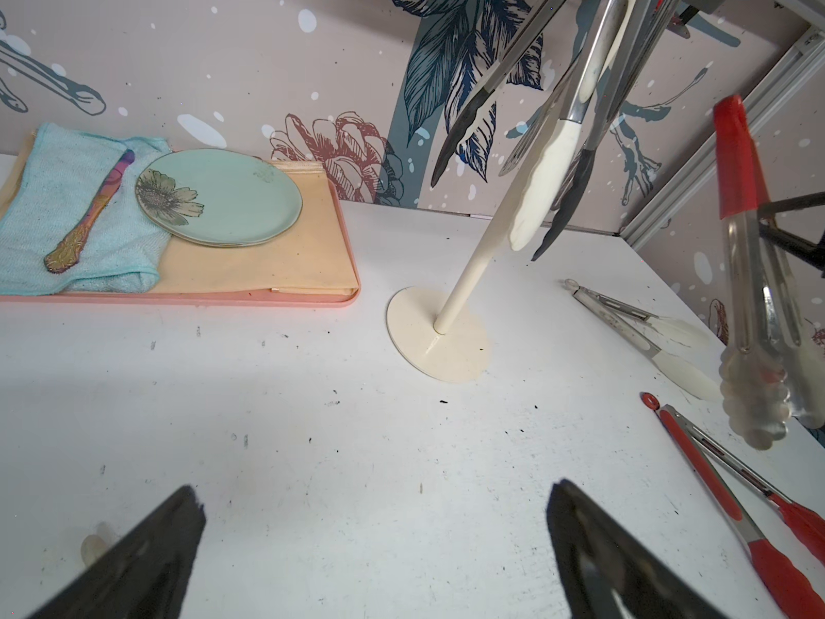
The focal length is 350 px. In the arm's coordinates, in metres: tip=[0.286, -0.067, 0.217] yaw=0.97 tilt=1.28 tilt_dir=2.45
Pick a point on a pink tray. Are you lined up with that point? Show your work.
Pink tray: pixel (262, 297)
Where the gripper would land if lowered straight down: (281, 606)
Error right in the image: about -0.065 m
Error up in the image: about 0.247 m
Image right, in the arm's axes = (cos(yaw), sin(yaw)) = (cos(0.97), sin(0.97)) = (0.565, 0.825)
Image up, in the arm's axes = (-sin(yaw), cos(yaw)) = (-0.825, 0.565)
Move = error right * image right + error up * image up = -0.065 * (0.565, 0.825) + 0.247 * (-0.825, 0.565) = (-0.240, 0.086) m
Goal = tip + move = (0.286, -0.067) + (-0.240, 0.086) = (0.046, 0.019) m
Length of the move = sqrt((-0.240)^2 + 0.086^2) = 0.255 m
Lined up (within 0.02 m)? 0.255 >= 0.02, so no
